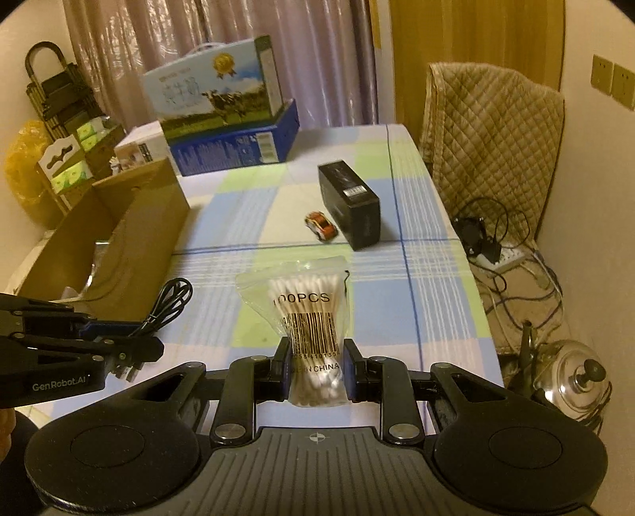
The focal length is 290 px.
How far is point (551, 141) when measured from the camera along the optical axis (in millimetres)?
571

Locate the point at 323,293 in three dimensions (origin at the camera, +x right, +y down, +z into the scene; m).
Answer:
(0.003, 0.009, 0.149)

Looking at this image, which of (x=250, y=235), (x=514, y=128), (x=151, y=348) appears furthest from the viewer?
(x=514, y=128)

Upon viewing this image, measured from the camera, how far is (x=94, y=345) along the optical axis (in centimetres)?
13.1

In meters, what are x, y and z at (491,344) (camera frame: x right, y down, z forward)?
(0.202, 0.081, 0.294)

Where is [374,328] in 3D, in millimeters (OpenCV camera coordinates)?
(66, 63, 337)

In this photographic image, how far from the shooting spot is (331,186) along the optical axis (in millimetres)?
408

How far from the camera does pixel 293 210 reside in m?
0.51

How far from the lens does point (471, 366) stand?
0.28 meters

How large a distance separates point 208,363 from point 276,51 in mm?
1564

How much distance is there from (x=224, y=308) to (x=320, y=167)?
0.843 ft

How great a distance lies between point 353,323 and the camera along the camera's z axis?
1.134 ft

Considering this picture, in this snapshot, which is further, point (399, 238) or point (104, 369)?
point (399, 238)

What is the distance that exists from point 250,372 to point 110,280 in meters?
0.33

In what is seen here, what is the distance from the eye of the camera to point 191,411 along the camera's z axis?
6.9cm

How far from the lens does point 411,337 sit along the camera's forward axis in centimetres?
32.1

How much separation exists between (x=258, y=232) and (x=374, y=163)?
0.29 m

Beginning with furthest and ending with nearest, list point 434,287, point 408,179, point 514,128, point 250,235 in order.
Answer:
point 514,128 → point 408,179 → point 250,235 → point 434,287

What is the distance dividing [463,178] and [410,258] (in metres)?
0.48

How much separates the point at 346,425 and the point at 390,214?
13.12 inches

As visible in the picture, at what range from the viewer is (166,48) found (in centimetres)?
116.5

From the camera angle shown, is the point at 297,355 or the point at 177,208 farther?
the point at 177,208

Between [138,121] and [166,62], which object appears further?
[138,121]
